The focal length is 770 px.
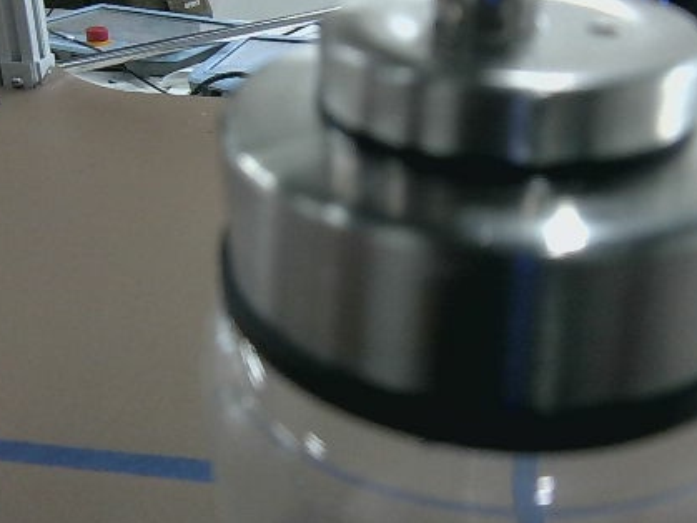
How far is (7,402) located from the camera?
0.32 m

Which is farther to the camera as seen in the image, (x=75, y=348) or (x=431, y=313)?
(x=75, y=348)

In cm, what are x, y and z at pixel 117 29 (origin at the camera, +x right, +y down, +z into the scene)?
(-33.0, -33.1, 108.9)

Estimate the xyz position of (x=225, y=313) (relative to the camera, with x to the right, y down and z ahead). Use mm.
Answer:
(-56, 24, 354)

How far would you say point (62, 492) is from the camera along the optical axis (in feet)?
0.91

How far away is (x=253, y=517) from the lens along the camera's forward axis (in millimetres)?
271

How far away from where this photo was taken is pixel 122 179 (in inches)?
19.57

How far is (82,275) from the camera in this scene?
0.40m

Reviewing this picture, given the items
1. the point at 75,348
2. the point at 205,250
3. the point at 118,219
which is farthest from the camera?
the point at 118,219

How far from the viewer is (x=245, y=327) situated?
323 mm

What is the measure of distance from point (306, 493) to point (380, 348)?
0.05 meters

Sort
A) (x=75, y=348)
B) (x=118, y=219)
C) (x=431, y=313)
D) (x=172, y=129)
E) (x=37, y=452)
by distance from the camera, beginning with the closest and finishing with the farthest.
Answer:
(x=431, y=313) < (x=37, y=452) < (x=75, y=348) < (x=118, y=219) < (x=172, y=129)

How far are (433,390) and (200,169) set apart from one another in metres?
0.29

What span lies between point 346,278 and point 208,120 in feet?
1.16

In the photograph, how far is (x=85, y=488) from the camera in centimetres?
27.9

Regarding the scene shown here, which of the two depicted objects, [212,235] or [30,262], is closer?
[30,262]

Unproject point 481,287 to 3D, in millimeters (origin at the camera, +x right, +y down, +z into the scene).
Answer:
(46, 9, 268)

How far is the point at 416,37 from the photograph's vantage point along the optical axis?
0.34m

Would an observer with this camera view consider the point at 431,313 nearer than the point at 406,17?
Yes

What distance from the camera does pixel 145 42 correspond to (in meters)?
1.03

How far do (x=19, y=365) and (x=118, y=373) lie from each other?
44mm

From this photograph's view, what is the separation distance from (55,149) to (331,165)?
0.989ft

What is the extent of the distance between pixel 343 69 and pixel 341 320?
0.12 meters
